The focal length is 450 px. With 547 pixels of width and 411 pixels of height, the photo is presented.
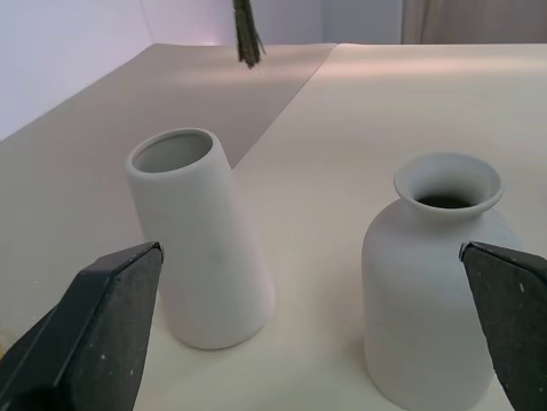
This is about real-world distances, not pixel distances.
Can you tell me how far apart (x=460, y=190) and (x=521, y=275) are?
0.153 m

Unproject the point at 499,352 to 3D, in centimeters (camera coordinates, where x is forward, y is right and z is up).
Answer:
(8.9, 4.5, -2.9)

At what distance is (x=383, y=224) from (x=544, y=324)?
156 millimetres

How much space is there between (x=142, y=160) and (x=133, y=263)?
8.37 inches

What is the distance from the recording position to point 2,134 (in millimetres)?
713

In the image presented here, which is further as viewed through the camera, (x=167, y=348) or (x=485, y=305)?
(x=167, y=348)

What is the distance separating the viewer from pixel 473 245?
3.94 inches

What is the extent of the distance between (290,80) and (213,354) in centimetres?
52.7

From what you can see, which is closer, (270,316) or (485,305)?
(485,305)

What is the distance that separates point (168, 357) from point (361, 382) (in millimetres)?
140

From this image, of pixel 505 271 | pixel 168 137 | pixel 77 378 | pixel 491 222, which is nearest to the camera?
pixel 77 378

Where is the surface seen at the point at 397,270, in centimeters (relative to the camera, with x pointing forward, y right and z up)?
(21.7, 6.0, -3.2)

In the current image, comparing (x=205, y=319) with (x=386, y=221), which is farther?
(x=205, y=319)

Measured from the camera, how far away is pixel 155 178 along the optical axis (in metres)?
0.259

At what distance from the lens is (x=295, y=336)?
320 mm

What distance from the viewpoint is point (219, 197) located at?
0.276 meters

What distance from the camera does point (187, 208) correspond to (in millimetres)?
269

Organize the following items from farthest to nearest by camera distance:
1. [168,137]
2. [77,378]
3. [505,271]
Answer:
[168,137] > [505,271] > [77,378]

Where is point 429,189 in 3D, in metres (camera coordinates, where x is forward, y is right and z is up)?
(0.232, 0.080, 0.008)

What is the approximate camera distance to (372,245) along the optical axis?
0.755 ft

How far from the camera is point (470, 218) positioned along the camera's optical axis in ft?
0.667

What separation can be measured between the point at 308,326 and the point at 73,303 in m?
0.272

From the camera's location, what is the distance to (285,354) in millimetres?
310
